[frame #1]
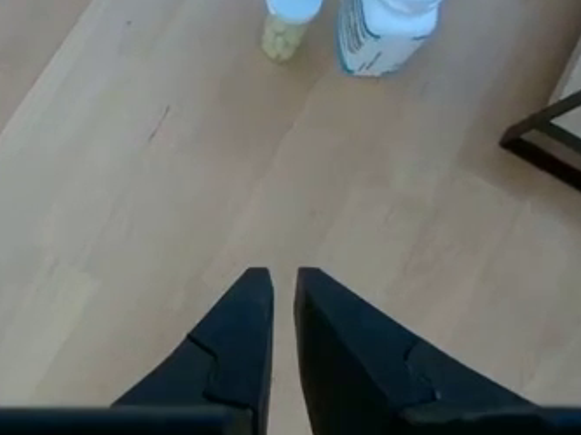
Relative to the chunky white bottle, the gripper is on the left.
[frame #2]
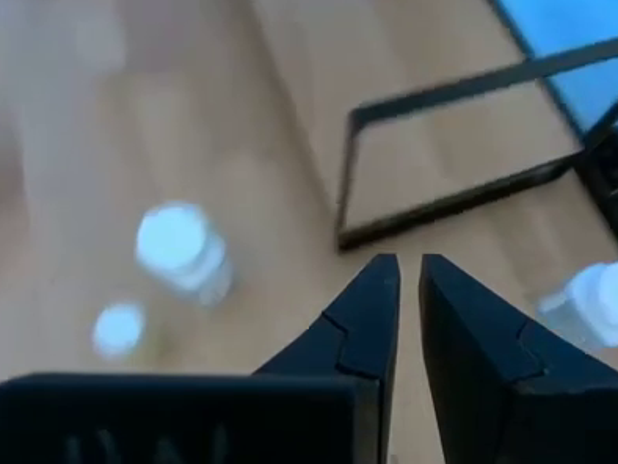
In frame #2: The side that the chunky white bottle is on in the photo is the right.
